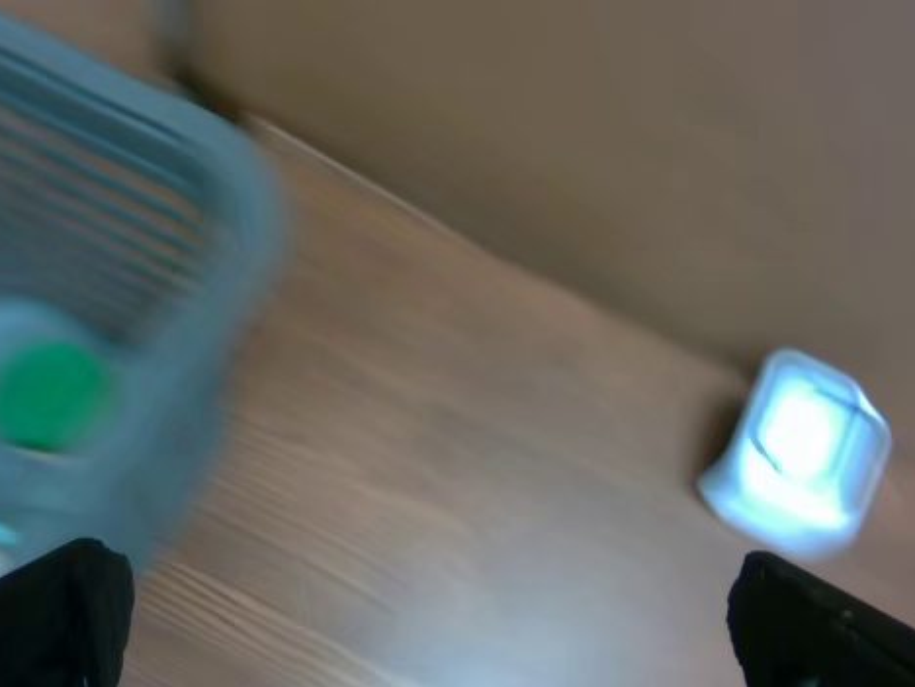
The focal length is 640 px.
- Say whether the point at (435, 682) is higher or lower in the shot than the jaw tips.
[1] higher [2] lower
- [2] lower
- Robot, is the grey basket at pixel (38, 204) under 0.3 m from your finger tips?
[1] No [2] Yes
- [1] No
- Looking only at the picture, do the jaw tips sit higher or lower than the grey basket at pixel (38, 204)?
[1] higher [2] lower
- [2] lower
